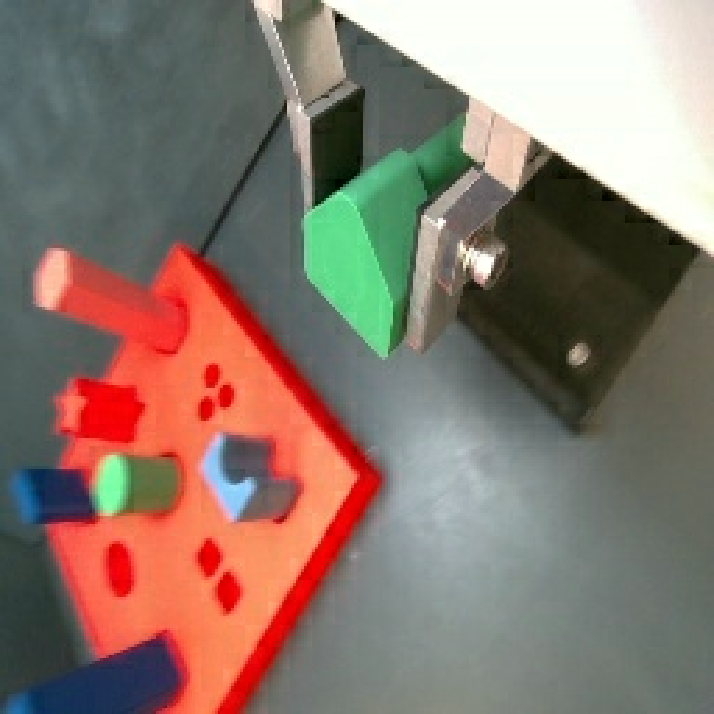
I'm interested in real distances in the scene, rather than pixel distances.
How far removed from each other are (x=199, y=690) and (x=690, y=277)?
38.1 cm

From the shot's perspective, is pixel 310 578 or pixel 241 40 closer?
pixel 310 578

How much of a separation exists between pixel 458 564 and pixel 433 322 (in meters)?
0.199

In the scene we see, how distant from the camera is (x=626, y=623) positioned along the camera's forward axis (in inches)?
9.90

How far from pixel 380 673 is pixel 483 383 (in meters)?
0.169

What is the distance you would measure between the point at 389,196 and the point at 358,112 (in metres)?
0.029

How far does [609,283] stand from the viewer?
27.5cm

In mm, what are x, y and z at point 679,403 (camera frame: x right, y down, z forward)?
(196, 19, 257)

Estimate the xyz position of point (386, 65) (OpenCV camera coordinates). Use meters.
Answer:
(0.033, -0.192, 0.377)

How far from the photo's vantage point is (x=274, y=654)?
13.18 inches

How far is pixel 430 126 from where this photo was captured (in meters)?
0.351

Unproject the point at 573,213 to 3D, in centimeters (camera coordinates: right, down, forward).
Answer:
(14.6, -7.1, 28.1)

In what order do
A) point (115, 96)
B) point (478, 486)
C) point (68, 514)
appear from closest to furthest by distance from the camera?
point (478, 486)
point (68, 514)
point (115, 96)

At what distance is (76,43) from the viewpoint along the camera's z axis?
14.16 inches

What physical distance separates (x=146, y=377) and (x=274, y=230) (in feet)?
0.487

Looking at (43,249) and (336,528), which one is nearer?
(336,528)

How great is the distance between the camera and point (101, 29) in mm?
361

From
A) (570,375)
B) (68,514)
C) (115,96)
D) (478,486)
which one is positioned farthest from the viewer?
(115,96)

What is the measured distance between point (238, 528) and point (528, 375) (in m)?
0.209

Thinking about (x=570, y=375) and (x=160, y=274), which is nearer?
(x=570, y=375)

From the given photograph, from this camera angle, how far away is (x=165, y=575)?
33.2cm

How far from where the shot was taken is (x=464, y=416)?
30.7 cm

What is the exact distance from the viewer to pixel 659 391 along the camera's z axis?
261 mm
